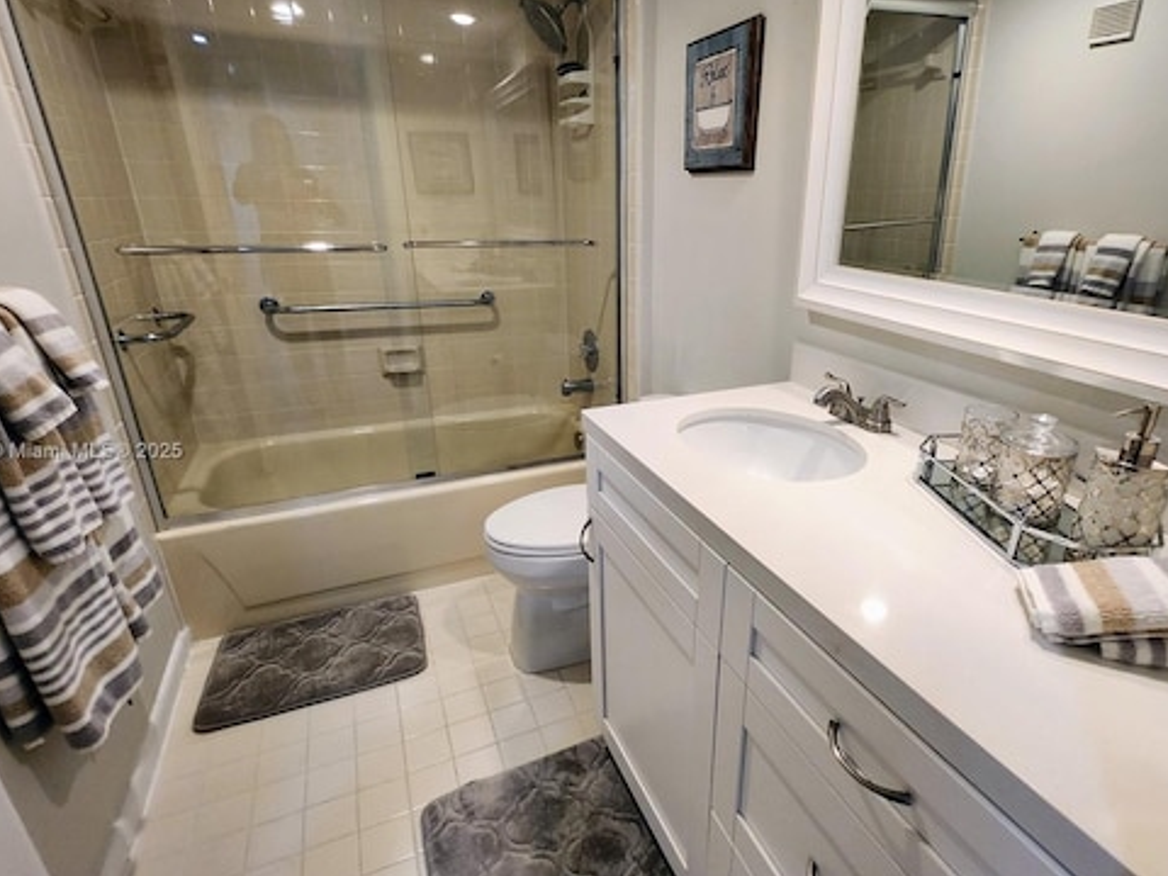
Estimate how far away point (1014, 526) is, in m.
0.818
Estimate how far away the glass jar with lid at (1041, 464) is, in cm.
83.8
